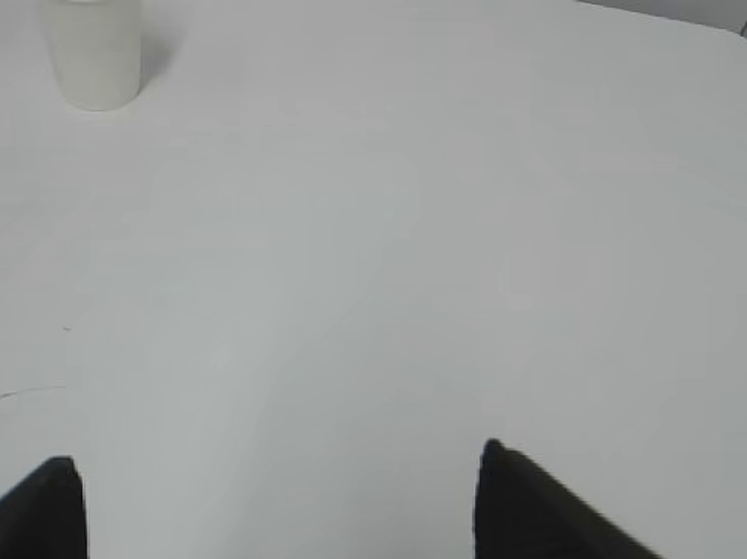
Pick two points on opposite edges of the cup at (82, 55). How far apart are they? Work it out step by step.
Physical size ~ 5.6 cm
Endpoints: (49, 55), (141, 55)
Size in pixels = 141 - 49 = 92 px
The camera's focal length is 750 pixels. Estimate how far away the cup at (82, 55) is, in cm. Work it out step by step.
Distance from the camera = focal length * physical size / size in pixels = 750 * 5.6 / 92 = 45.7 cm
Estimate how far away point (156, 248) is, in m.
0.437
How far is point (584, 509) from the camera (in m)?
0.097
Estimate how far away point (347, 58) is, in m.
0.575
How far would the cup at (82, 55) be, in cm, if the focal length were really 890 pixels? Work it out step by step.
Distance from the camera = focal length * physical size / size in pixels = 890 * 5.6 / 92 = 54.2 cm
